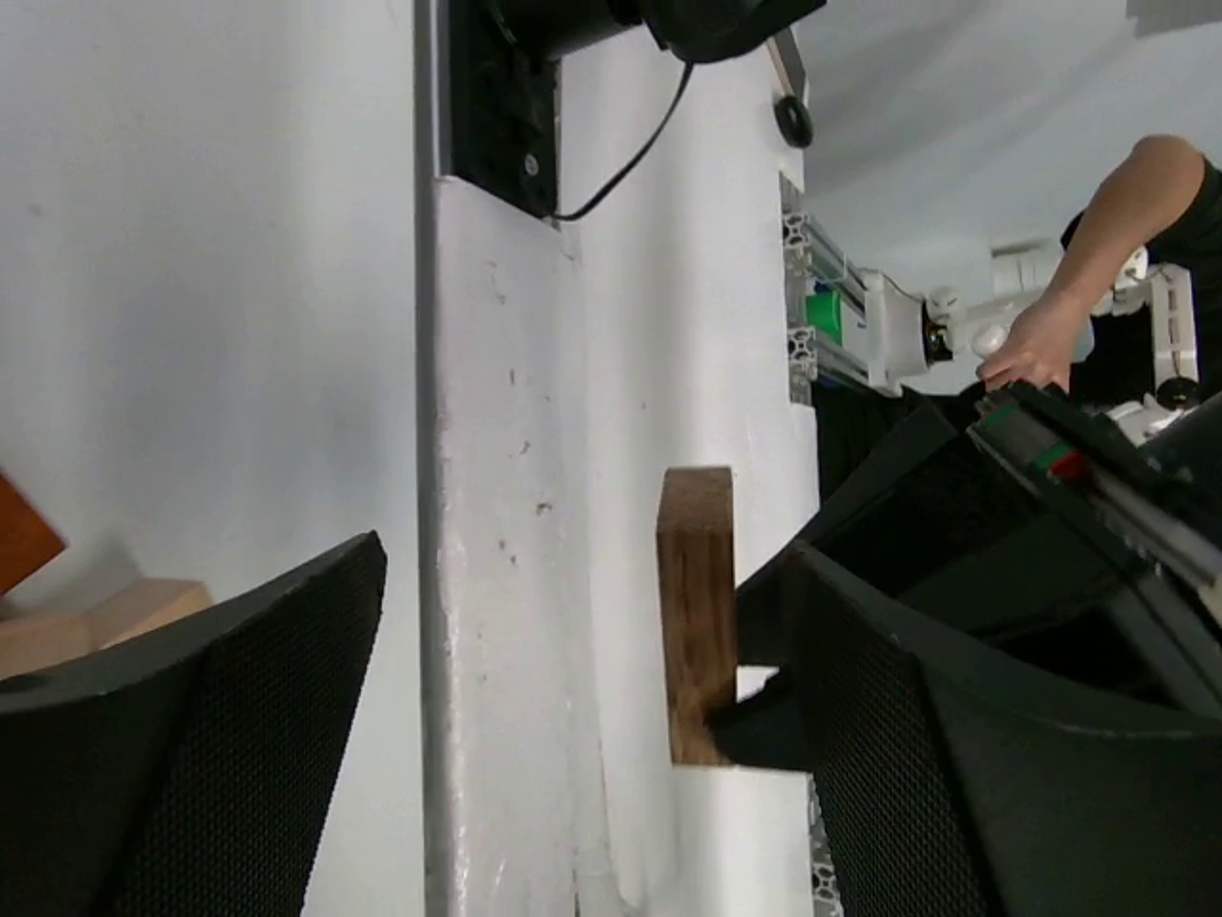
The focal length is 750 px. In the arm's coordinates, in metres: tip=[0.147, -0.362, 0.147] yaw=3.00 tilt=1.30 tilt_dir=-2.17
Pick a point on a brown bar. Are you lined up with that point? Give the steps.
Brown bar: at (697, 495)
Where the gripper would land if it went straight down: (194, 555)
Error right in the image ≈ 0.017 m
Error up in the image ≈ 0.013 m
Image right, in the arm's axes = (cos(yaw), sin(yaw)) = (cos(3.00), sin(3.00)) = (-0.990, 0.141)
Image up, in the arm's axes = (-sin(yaw), cos(yaw)) = (-0.141, -0.990)
Move = error right × image right + error up × image up = 0.017 × (-0.990, 0.141) + 0.013 × (-0.141, -0.990) = (-0.019, -0.010) m
New position = tip + move = (0.147, -0.362) + (-0.019, -0.010) = (0.128, -0.372) m
Length of the move = √((-0.019)² + (-0.010)²) = 0.021 m
Lined up (within 0.02 m)? 0.021 ≥ 0.02, so no
